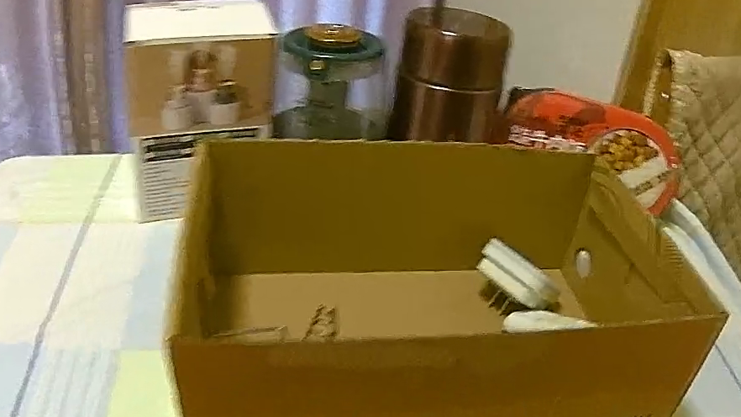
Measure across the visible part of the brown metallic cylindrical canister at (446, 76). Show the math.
True size: about 10.4 cm
Edge pixels: (396, 70), (503, 83)
Size in the image = sqrt((503 - 396)^2 + (83 - 70)^2) = 108 px
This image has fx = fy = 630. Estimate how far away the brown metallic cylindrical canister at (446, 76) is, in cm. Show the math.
Depth = focal length * true size / size in the image = 630 * 10.4 / 108 = 60.7 cm
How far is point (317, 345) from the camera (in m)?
0.296
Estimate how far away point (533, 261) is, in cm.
58.1
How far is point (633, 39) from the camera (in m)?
0.700
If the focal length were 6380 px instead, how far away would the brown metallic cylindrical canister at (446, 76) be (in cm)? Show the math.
Depth = focal length * true size / size in the image = 6380 * 10.4 / 108 = 614.4 cm
